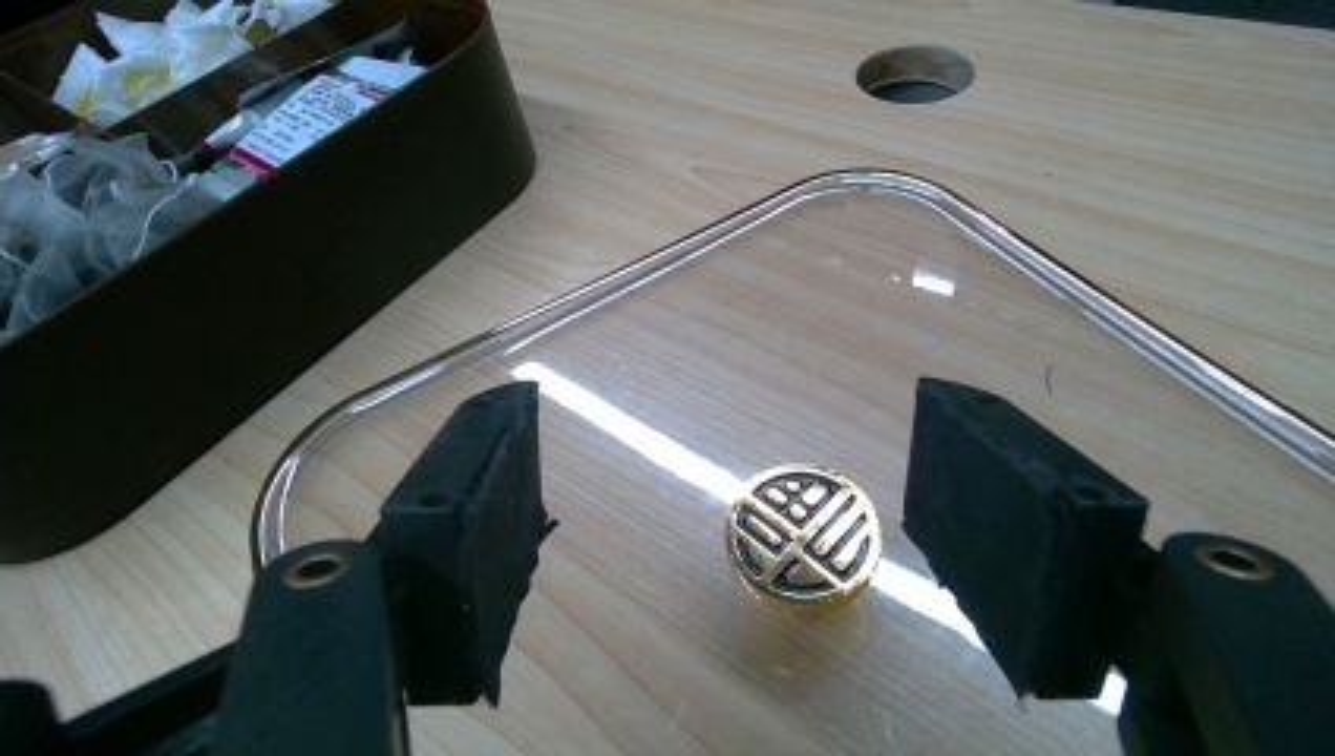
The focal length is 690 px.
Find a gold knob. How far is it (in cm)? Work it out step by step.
Position in the image: (804, 530)
Edge pixels: (725, 533), (880, 533)
Span in the image = 880 - 725 = 155 px
Actual span ~ 3.3 cm
Distance from the camera = focal length * actual span / span in the image = 690 * 3.3 / 155 = 14.7 cm
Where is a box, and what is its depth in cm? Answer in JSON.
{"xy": [316, 203], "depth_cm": 21.9}
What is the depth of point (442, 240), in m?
0.266
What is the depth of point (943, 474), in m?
0.093
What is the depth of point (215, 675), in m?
0.061
